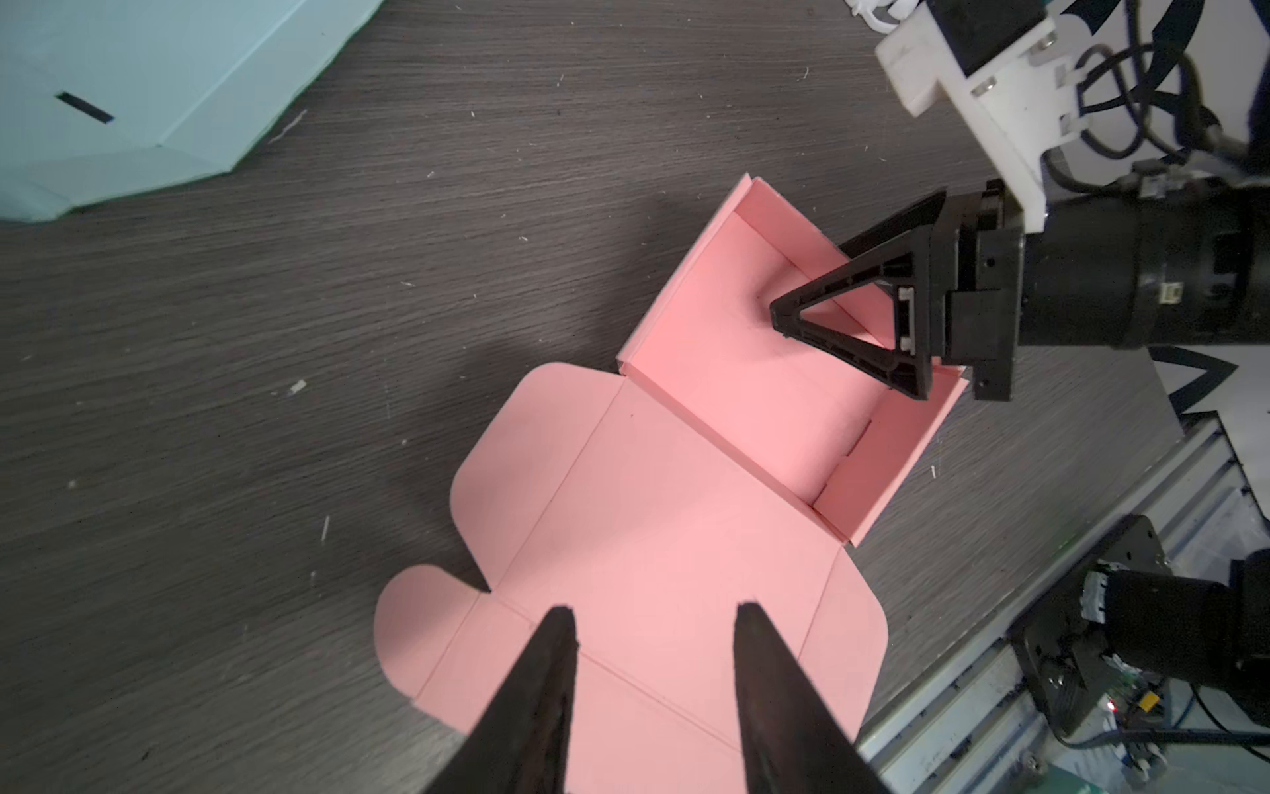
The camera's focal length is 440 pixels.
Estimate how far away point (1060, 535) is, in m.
0.353
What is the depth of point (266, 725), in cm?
16.4
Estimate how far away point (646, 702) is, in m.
0.181
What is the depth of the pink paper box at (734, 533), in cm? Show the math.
True span ≈ 20.7 cm
Edge pixels: (512, 395), (886, 628)
Apparent span = √((886 − 512)² + (628 − 395)²) = 441 px
Depth = focal length × true span ÷ apparent span = 440 × 20.7 ÷ 441 = 20.7 cm
